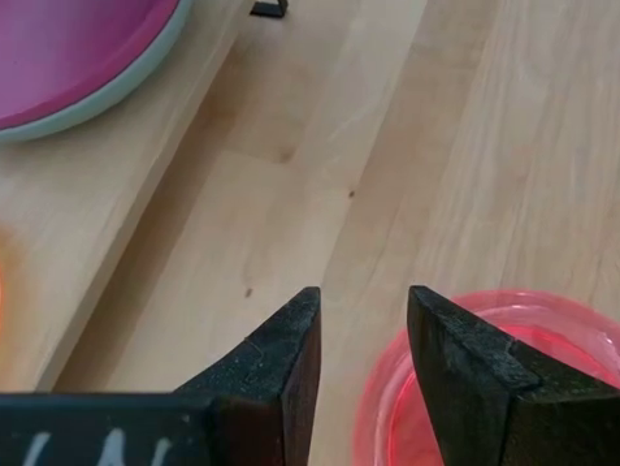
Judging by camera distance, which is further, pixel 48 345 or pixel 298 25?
pixel 298 25

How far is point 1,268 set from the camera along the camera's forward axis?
0.216 m

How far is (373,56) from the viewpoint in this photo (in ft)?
0.938

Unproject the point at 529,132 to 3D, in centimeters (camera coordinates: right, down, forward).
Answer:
(13.3, -6.1, 24.9)

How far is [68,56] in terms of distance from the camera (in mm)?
242

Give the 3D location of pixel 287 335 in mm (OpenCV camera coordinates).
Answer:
(-4, 19, 77)

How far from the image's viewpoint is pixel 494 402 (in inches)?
2.41

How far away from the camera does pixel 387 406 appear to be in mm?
205

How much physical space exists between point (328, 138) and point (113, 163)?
0.125m

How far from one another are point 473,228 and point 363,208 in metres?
0.063

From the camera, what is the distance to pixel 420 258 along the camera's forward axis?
23.1 cm

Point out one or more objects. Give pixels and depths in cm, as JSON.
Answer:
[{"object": "magenta plate", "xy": [13, 51], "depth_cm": 24.9}]

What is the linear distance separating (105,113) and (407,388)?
22.0cm

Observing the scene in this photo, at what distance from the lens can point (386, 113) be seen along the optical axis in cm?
26.8

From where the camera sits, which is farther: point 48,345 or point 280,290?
point 280,290

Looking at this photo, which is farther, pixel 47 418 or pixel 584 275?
pixel 584 275

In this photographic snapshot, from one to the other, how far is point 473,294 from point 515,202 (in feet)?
0.198

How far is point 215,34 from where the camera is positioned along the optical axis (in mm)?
252
